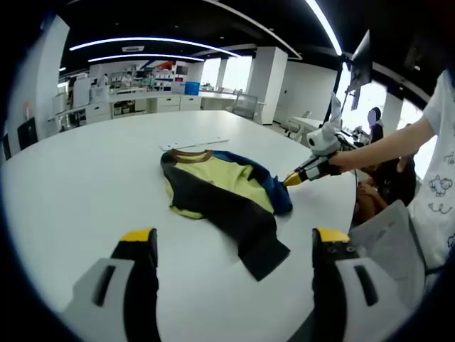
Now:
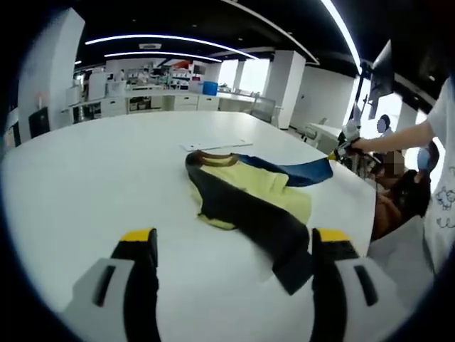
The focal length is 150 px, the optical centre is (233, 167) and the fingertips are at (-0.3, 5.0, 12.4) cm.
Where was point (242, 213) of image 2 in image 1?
[209, 203]
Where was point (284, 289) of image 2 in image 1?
[251, 275]
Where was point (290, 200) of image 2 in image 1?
[256, 190]
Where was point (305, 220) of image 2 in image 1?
[270, 207]
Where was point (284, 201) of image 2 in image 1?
[249, 191]
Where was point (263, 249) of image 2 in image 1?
[229, 236]
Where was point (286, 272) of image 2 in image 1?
[252, 258]
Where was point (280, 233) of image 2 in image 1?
[244, 220]
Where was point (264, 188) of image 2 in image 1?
[231, 180]
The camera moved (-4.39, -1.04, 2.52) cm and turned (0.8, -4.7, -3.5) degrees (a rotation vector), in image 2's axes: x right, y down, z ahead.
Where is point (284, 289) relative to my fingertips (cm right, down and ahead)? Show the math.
Same point in image 1: (251, 275)
Lens distortion: too large to triangulate
Depth ~ 16.2 cm
Right of the camera ~ 7.8 cm
Down from the camera ~ 18.6 cm
From the fingertips = (right, down, depth) - fingertips = (7.8, 18.6, 16.2) - (-0.3, 5.0, 12.4) = (8.1, 13.6, 3.8) cm
Between the fingers? no
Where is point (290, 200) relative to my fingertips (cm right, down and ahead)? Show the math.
Same point in image 1: (256, 190)
Lens distortion: too large to triangulate
Depth ~ 30.2 cm
Right of the camera ~ 12.3 cm
Down from the camera ~ 7.1 cm
From the fingertips = (right, down, depth) - fingertips = (12.3, 7.1, 30.2) - (-0.3, 5.0, 12.4) = (12.6, 2.1, 17.8) cm
Between the fingers? no
